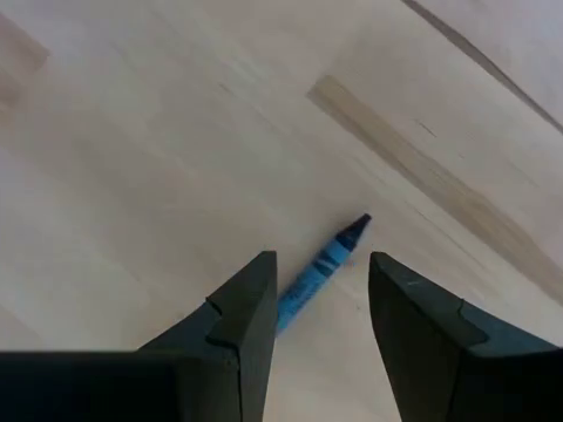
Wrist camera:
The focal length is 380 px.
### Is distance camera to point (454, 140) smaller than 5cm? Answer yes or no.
no

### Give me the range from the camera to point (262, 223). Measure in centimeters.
around 13.6cm

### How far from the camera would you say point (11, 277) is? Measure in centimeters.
around 14.8cm

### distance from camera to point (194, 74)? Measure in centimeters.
around 13.4cm

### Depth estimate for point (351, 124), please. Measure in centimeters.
around 13.0cm

